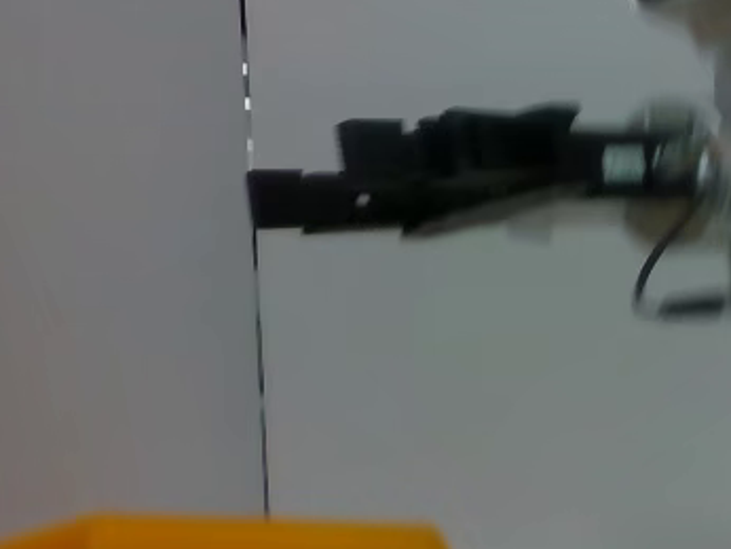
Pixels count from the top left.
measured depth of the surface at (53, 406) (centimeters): 71.8
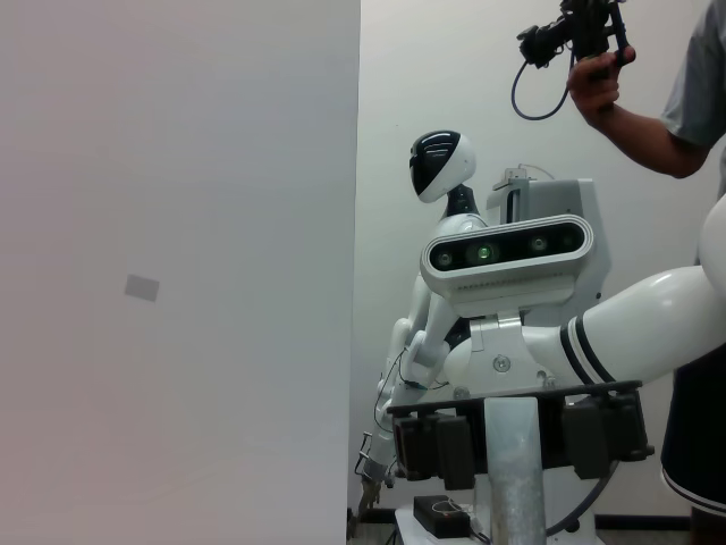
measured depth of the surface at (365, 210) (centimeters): 243.5
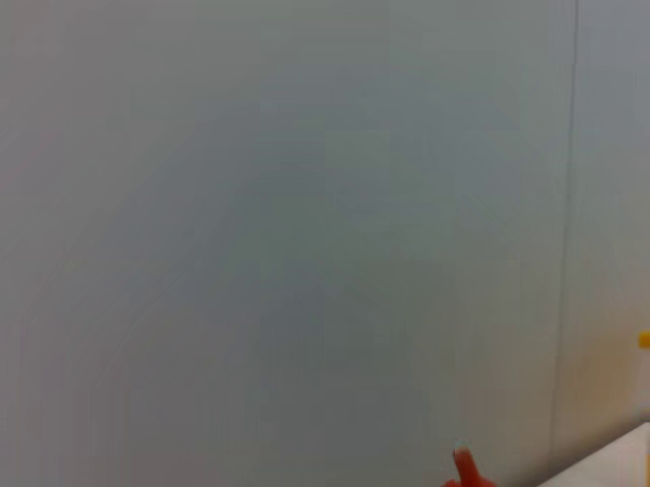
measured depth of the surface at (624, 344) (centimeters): 51.2
